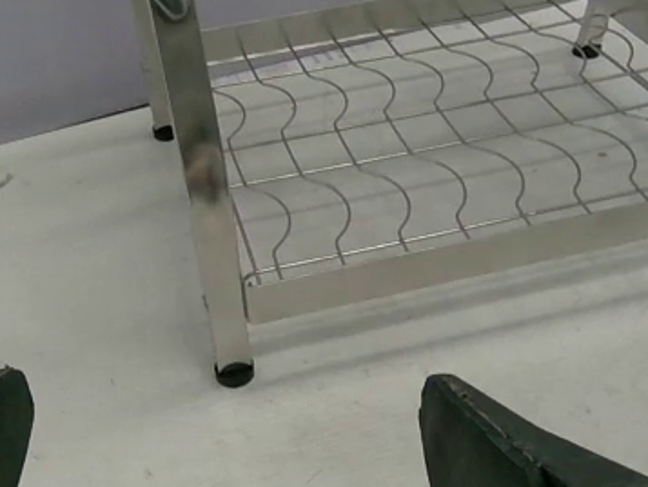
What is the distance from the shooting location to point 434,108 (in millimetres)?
613

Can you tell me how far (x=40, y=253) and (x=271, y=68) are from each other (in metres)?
0.28

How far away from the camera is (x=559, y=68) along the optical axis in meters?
0.66

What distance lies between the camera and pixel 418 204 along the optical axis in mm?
523

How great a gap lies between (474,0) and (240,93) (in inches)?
8.21

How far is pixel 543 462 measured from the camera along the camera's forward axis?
0.09 m

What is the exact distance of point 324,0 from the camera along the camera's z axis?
2.156 ft

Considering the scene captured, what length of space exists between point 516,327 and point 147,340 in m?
0.23

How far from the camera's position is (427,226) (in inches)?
19.93

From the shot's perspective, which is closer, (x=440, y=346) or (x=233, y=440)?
(x=233, y=440)

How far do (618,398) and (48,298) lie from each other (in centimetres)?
35.4

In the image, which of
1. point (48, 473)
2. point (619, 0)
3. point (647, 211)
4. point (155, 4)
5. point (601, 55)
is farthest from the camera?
point (601, 55)

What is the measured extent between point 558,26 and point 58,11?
45.2 cm

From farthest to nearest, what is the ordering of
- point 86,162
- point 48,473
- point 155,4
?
point 86,162 > point 48,473 > point 155,4

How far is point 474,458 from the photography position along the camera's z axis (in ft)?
0.37

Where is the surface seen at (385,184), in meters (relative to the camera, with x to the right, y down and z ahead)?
(0.044, -0.042, 0.539)

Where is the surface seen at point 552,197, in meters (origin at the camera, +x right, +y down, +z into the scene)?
(0.160, -0.031, 0.528)

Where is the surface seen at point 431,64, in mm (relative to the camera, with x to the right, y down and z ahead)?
(93, -158, 664)

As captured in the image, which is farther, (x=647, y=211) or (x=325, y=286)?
(x=647, y=211)

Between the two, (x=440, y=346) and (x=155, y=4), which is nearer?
(x=155, y=4)

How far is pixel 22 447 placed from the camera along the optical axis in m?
0.14

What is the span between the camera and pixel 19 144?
1.933ft

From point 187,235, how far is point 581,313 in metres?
0.26
